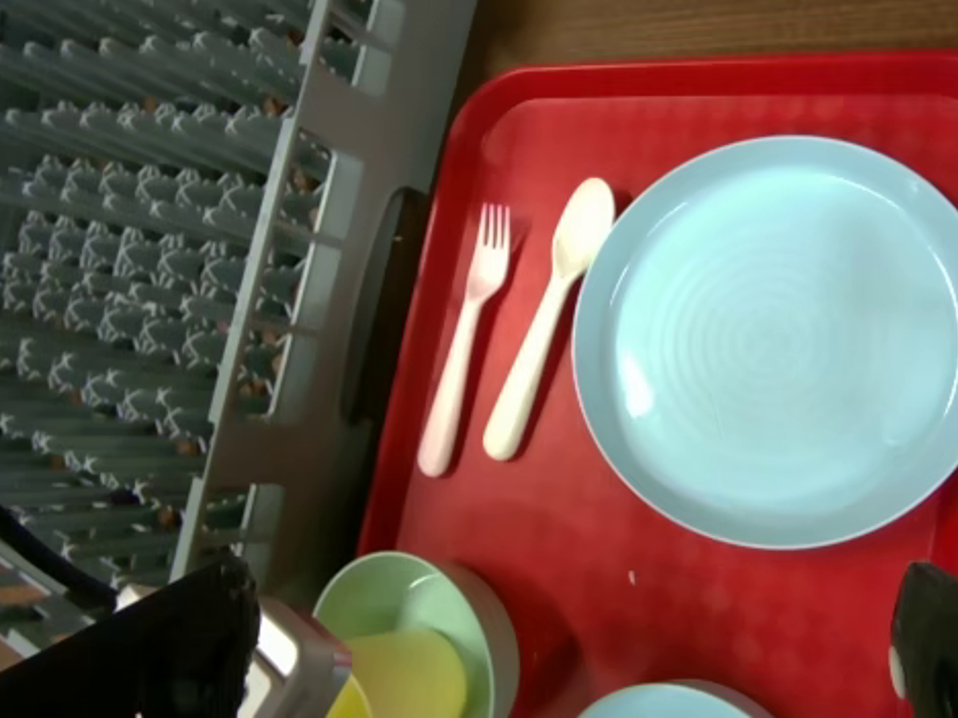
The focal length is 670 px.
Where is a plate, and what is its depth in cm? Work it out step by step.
Pixel: (789, 330)
Opposite edges: (788, 138), (788, 547)
Apparent size = 547 - 138 = 409 px
Physical size ~ 18.2 cm
Depth = focal length * physical size / apparent size = 670 * 18.2 / 409 = 29.8 cm
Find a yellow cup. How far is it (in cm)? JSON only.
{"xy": [406, 684], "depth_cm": 29.1}
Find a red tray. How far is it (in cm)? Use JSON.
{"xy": [643, 604], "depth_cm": 31.9}
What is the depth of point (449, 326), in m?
0.392
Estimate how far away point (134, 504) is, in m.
0.490
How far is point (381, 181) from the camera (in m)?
0.386
